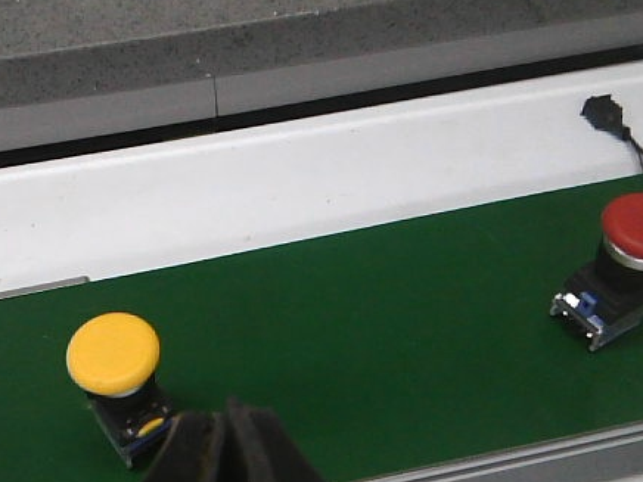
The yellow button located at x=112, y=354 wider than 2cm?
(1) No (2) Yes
2
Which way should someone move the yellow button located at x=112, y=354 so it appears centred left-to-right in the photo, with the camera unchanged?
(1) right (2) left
1
